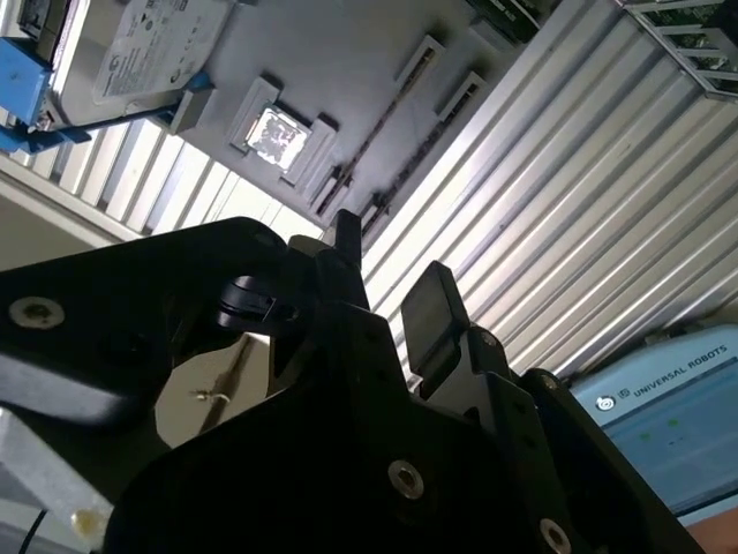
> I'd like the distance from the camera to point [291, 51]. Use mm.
Estimated at 304 mm.
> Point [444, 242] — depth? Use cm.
Somewhere near 37.4 cm.
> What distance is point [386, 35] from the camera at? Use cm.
Looks like 29.7 cm.
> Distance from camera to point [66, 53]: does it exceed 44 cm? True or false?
false
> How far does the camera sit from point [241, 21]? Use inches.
Point [241, 21] sits about 11.7 in away.
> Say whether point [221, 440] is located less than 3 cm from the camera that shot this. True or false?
false
